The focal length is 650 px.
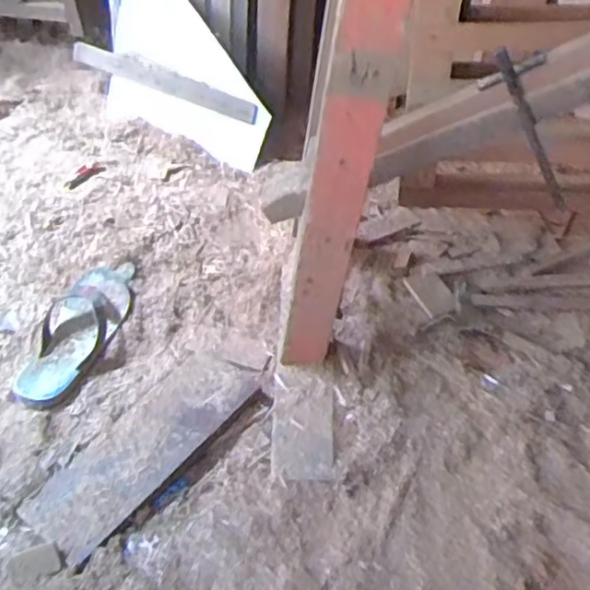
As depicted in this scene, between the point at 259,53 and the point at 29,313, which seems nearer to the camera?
the point at 29,313

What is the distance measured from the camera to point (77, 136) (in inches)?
52.42

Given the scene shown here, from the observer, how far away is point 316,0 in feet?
4.07

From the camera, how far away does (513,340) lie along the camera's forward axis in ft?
3.27

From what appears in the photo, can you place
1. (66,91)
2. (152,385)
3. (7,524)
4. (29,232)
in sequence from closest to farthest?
(7,524)
(152,385)
(29,232)
(66,91)

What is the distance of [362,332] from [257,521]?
1.074 feet

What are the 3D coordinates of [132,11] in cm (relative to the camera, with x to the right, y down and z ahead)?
(-31.6, -55.0, 127.0)

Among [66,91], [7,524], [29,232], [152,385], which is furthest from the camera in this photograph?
[66,91]

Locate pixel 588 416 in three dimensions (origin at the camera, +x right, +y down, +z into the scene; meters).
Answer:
(0.411, 0.170, 0.915)

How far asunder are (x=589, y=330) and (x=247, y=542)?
607mm

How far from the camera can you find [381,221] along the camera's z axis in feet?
3.94

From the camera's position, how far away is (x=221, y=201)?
48.82 inches

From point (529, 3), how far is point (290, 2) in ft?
1.78

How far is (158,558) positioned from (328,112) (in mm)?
557

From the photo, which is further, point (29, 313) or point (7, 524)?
point (29, 313)

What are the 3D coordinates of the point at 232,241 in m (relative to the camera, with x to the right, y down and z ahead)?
(-0.112, -0.095, 1.172)

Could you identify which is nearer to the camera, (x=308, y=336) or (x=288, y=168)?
(x=308, y=336)

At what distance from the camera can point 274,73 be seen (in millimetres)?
1263

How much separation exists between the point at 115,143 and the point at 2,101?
299 millimetres

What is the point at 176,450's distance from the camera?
34.44 inches

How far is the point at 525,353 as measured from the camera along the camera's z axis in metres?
0.98

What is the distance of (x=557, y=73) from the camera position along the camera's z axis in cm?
73.6

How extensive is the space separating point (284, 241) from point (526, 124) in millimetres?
467
